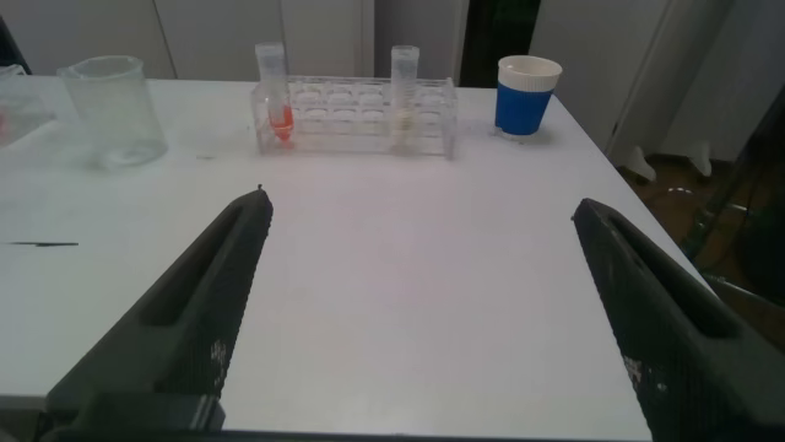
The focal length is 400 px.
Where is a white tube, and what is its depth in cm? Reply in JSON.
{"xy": [402, 84], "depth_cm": 45.7}
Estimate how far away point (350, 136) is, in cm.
48.2
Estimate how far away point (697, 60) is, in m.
1.568
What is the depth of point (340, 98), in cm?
48.9
